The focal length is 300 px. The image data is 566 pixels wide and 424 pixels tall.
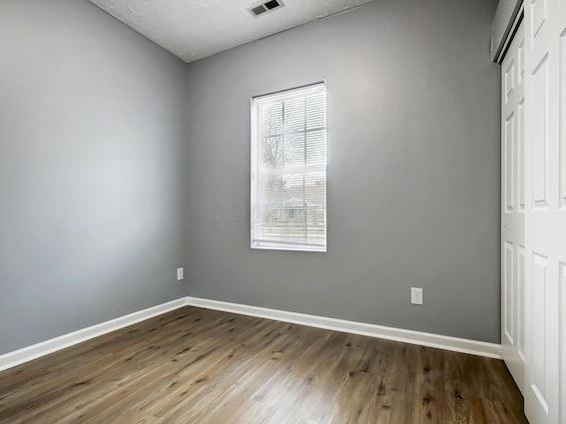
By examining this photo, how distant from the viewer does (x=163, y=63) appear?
3.21m

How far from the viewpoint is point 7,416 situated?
1473mm

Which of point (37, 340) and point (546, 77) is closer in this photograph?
point (546, 77)

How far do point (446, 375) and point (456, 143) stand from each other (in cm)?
160

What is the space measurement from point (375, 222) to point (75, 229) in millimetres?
2446

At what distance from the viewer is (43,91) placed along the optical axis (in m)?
2.17

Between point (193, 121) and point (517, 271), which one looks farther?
point (193, 121)

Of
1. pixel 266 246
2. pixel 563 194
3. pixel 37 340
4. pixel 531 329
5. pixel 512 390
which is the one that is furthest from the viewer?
pixel 266 246

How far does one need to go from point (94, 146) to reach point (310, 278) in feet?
7.29

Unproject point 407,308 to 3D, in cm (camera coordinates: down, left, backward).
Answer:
(77, -98, -244)

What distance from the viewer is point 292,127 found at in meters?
2.98

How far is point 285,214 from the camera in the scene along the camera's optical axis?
3.03 m

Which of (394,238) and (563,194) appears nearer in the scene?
(563,194)

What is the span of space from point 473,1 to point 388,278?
2.15m

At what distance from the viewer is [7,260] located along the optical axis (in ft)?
6.47

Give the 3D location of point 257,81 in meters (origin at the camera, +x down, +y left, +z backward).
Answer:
(-1.34, 0.27, -3.10)

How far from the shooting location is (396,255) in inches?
98.0

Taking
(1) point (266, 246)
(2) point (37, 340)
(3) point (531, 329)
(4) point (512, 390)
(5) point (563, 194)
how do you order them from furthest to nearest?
1. (1) point (266, 246)
2. (2) point (37, 340)
3. (4) point (512, 390)
4. (3) point (531, 329)
5. (5) point (563, 194)

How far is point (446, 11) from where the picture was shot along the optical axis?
92.0 inches

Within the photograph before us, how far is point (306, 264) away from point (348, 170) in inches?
37.1

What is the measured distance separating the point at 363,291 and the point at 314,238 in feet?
2.07

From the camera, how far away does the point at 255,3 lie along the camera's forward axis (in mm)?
2547

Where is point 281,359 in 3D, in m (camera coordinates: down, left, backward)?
(1.04, 0.02, -2.14)
